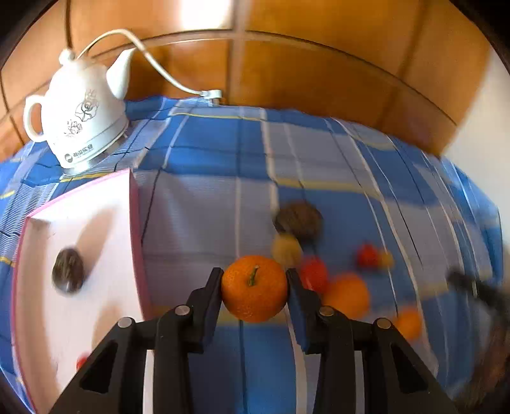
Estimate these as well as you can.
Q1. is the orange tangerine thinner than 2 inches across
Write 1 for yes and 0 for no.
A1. 1

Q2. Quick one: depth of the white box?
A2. I'd say 5.9 inches.

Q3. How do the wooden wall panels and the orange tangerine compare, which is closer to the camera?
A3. That's the orange tangerine.

